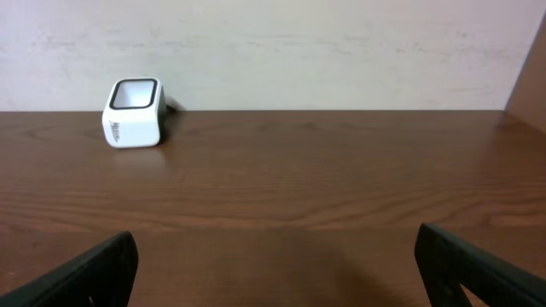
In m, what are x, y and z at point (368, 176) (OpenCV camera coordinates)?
(0.145, 0.035, 0.406)

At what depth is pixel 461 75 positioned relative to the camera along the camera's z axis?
58.4cm

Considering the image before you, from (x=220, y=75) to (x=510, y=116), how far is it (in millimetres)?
631

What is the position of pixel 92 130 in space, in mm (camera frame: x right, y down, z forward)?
(-343, -43, 530)

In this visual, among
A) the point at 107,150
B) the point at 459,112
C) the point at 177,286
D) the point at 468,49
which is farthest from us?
the point at 459,112

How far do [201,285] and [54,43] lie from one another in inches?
22.22

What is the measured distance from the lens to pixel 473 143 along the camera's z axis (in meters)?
0.491

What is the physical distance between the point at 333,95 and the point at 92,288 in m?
0.582

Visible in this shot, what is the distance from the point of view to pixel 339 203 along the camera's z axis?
1.169 feet

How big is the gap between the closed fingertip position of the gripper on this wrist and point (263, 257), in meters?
0.205

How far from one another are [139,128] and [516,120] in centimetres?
74.6

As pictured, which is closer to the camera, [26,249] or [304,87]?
[26,249]

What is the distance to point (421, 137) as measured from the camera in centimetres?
50.8

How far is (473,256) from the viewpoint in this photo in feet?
0.223

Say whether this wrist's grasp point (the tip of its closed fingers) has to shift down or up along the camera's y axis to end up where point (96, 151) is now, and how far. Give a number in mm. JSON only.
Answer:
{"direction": "up", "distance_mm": 36}

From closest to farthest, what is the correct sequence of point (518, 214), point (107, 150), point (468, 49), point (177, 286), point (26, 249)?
point (177, 286), point (26, 249), point (518, 214), point (107, 150), point (468, 49)

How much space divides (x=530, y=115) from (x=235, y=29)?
0.624 metres

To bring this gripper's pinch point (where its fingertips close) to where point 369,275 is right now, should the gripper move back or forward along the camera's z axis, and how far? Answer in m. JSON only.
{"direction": "forward", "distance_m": 0.173}

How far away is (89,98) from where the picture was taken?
1.946 ft

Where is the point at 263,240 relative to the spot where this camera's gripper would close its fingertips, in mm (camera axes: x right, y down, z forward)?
(-8, 63, 209)

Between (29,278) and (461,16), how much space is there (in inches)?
29.86

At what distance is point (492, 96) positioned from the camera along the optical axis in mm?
610

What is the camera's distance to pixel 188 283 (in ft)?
0.853

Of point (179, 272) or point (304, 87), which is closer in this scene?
point (179, 272)

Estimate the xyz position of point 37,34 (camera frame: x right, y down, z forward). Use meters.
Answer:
(-0.446, -0.226, 0.526)

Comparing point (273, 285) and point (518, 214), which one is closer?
point (273, 285)

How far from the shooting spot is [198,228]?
31.8 cm
